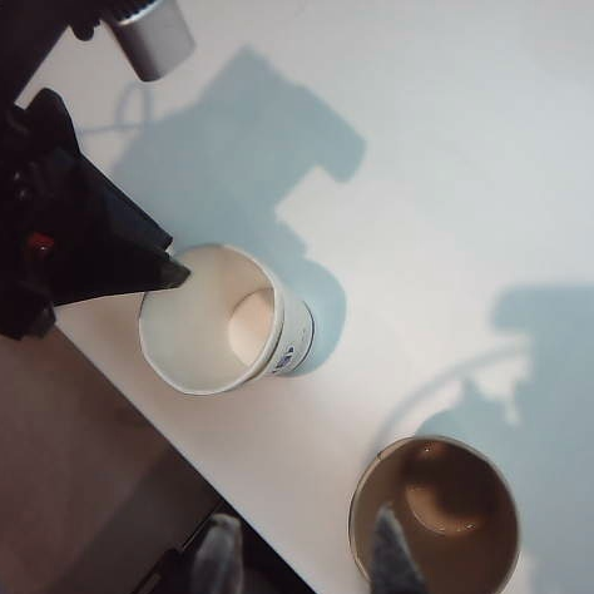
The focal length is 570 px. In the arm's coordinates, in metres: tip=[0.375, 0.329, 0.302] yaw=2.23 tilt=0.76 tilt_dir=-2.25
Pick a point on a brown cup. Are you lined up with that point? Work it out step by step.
Brown cup: pixel (450, 500)
Where the gripper would land if it went straight down: (442, 440)
Offset right in the image ≈ 0.003 m
Offset up in the image ≈ -0.033 m
Image right, in the arm's axes = (cos(yaw), sin(yaw)) = (cos(2.23), sin(2.23)) = (-0.612, 0.790)
Image up, in the arm's axes = (-sin(yaw), cos(yaw)) = (-0.790, -0.612)
Move = offset right * image right + offset up * image up = 0.003 * (-0.612, 0.790) + (-0.033) * (-0.790, -0.612) = (0.024, 0.023) m
New position = tip + move = (0.375, 0.329) + (0.024, 0.023) = (0.399, 0.352) m
Length of the move = sqrt(0.024^2 + 0.023^2) = 0.033 m
Lined up (within 0.02 m)? 0.033 >= 0.02, so no
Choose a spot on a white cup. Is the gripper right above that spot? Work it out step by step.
White cup: pixel (227, 328)
Where the gripper would land if it went straight down: (442, 440)
Offset right in the image ≈ -0.146 m
Offset up in the image ≈ 0.068 m
Image right, in the arm's axes = (cos(yaw), sin(yaw)) = (cos(2.23), sin(2.23)) = (-0.612, 0.790)
Image up, in the arm's axes = (-sin(yaw), cos(yaw)) = (-0.790, -0.612)
Move = offset right * image right + offset up * image up = -0.146 * (-0.612, 0.790) + 0.068 * (-0.790, -0.612) = (0.036, -0.157) m
New position = tip + move = (0.375, 0.329) + (0.036, -0.157) = (0.411, 0.172) m
Length of the move = sqrt(0.036^2 + (-0.157)^2) = 0.161 m
Lined up (within 0.02 m)? 0.161 >= 0.02, so no
